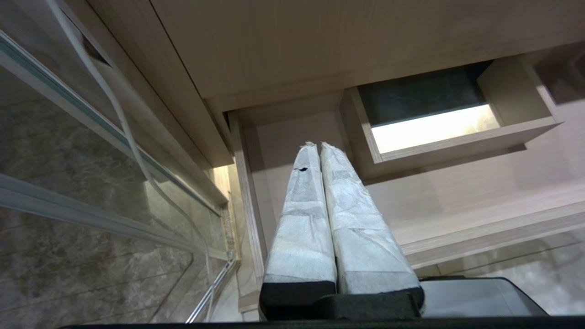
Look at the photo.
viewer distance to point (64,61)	11.0 inches
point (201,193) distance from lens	27.3 inches
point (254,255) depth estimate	19.8 inches
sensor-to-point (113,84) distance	13.2 inches
